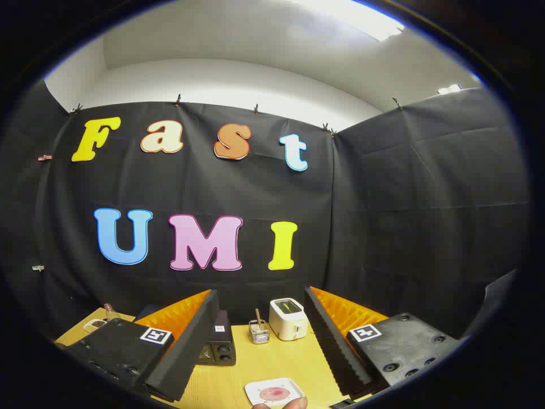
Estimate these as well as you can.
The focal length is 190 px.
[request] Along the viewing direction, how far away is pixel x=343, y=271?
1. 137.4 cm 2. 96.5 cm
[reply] 2
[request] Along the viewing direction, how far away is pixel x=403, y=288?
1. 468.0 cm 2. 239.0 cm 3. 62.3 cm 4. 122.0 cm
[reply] 3
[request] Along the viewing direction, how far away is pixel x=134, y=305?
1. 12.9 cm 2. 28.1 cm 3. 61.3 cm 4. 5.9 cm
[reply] 3
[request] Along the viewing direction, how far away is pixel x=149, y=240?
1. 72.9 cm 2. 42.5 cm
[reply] 1
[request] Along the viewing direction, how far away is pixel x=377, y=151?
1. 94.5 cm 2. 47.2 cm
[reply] 1
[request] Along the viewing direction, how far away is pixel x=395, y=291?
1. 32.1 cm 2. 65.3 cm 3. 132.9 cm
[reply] 2
